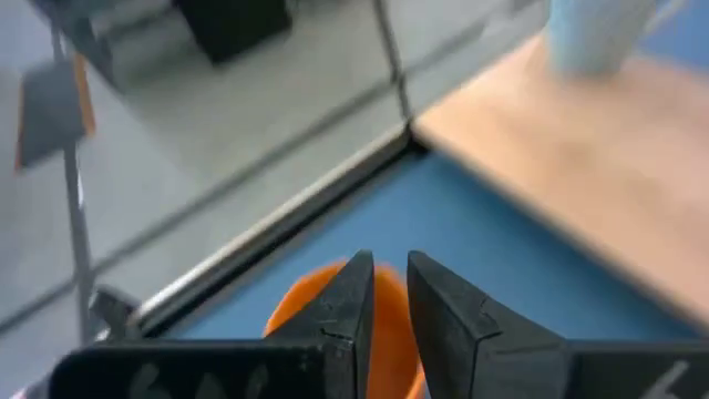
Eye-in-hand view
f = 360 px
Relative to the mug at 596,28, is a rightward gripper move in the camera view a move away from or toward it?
Toward
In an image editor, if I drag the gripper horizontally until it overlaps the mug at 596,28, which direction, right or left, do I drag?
Right
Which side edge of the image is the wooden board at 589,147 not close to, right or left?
Left
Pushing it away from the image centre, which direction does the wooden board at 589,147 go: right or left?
Right
